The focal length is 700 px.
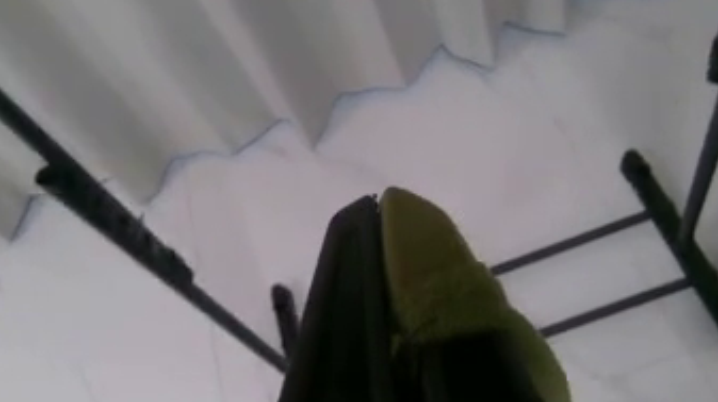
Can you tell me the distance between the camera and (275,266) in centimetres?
142.7

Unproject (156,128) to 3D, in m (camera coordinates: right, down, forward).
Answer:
(-0.452, -0.161, 1.528)

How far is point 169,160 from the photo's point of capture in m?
1.601

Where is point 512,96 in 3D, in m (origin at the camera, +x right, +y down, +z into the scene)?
(0.326, -0.220, 1.492)

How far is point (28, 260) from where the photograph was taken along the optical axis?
1620 mm

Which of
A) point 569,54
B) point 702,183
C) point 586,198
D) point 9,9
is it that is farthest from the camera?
point 569,54

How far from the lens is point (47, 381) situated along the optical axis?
1.430 m

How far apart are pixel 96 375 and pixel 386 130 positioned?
0.815m

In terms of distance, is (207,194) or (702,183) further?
(207,194)

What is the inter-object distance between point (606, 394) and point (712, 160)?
16.40 inches

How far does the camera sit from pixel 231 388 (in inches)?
51.66

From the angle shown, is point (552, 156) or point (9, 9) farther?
point (552, 156)

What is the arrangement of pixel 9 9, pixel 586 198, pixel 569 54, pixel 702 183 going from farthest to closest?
1. pixel 569 54
2. pixel 586 198
3. pixel 9 9
4. pixel 702 183

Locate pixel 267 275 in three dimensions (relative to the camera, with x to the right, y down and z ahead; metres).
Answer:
(-0.190, 0.157, 1.423)

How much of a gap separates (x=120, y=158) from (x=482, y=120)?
0.783 metres

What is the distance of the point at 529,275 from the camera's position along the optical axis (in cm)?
127.6

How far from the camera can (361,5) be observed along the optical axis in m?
1.366

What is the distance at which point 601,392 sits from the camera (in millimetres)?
1139

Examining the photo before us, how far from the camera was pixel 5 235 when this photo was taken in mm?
1588

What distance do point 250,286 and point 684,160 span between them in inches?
34.51

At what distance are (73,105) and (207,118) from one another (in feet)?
0.898

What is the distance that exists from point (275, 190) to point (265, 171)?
6.3 cm

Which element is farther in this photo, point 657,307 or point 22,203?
point 22,203
